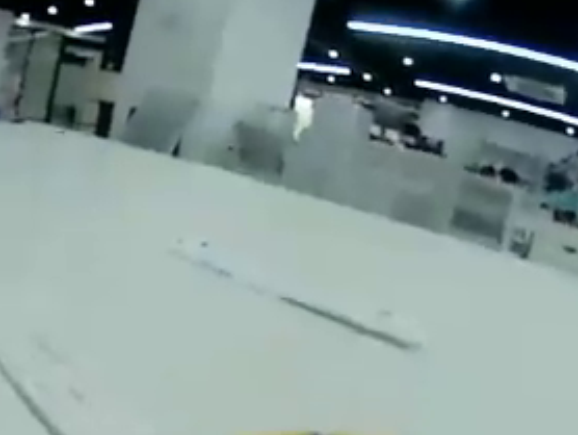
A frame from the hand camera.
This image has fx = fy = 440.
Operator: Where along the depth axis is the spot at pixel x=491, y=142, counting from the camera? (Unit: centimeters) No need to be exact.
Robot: 495 cm
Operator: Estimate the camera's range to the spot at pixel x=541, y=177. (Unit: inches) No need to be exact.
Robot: 184 in
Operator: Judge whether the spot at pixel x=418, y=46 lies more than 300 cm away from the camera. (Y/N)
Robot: Y
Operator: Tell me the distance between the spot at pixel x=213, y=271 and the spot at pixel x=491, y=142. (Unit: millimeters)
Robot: 5311 mm
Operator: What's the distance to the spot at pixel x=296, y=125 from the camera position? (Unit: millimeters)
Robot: 2588 mm
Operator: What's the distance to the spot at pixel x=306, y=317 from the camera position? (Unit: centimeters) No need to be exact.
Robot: 34 cm
